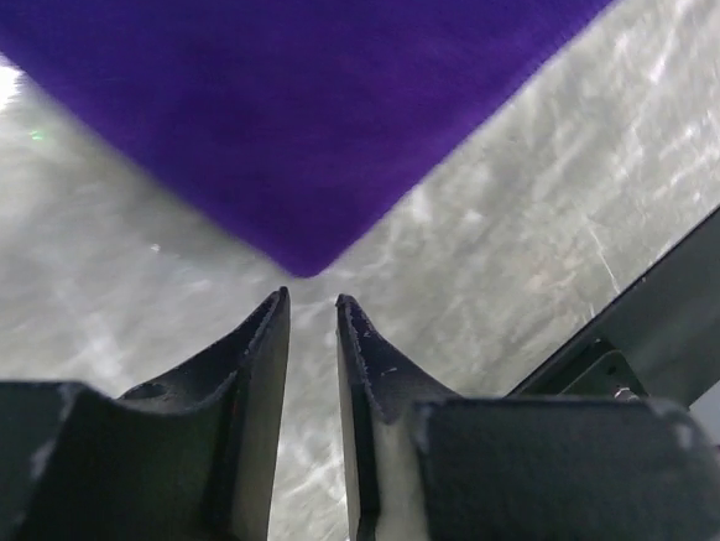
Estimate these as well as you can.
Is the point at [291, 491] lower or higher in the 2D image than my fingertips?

Lower

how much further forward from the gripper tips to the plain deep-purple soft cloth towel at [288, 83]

0.057 meters

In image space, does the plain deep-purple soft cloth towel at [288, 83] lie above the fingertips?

Yes

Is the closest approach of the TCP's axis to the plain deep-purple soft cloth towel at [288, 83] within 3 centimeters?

No

